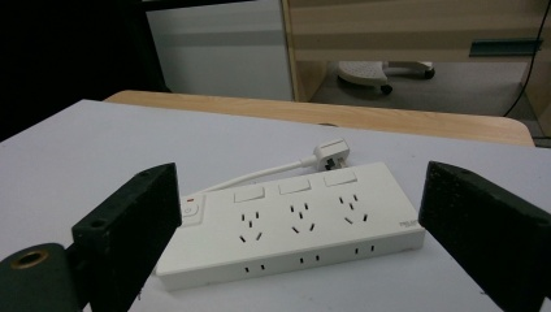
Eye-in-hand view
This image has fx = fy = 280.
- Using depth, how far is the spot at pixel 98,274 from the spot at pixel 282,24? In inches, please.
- About 57.6 in.
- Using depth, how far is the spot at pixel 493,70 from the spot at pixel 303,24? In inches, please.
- About 50.5 in.
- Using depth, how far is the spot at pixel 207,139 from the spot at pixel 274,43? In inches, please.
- About 45.6 in.
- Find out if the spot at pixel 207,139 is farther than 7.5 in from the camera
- Yes.
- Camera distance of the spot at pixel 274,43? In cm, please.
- About 143.1 cm.
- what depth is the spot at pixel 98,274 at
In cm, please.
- About 6.1 cm.
